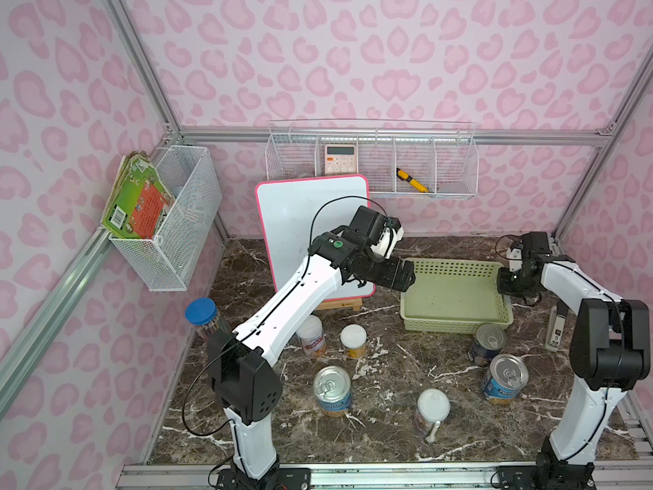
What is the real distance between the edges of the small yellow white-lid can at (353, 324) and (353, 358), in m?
0.089
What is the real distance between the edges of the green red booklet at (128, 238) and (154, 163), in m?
0.173
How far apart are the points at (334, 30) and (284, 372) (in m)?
0.843
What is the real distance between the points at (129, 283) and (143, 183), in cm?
23.3
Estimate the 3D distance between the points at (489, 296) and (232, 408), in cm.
78.5
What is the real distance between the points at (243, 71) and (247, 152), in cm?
22.8
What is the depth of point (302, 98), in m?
0.918
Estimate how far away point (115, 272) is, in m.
0.773
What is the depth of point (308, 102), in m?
0.923
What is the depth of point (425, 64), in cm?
85.3
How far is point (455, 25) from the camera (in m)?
0.799
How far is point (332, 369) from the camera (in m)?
0.806
